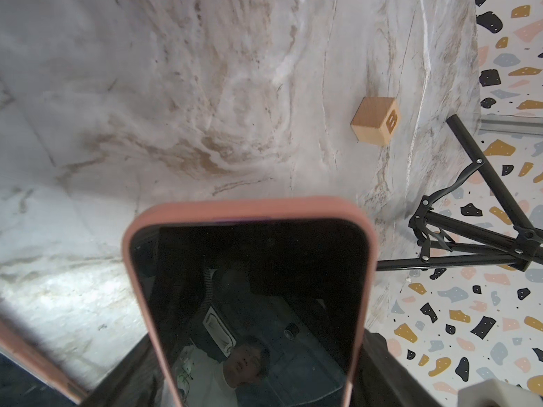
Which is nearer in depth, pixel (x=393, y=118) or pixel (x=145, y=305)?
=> pixel (x=145, y=305)
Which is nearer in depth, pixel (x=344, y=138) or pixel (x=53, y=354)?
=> pixel (x=53, y=354)
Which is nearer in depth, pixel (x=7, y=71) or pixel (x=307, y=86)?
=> pixel (x=7, y=71)
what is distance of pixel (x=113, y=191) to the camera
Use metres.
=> 0.114 meters
